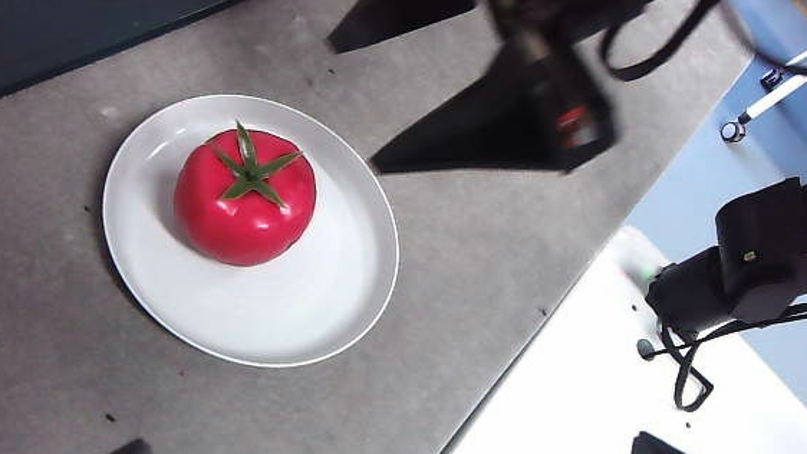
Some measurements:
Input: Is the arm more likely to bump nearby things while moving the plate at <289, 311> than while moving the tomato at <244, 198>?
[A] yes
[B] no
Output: A
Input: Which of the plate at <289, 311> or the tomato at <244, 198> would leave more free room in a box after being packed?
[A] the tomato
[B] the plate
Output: A
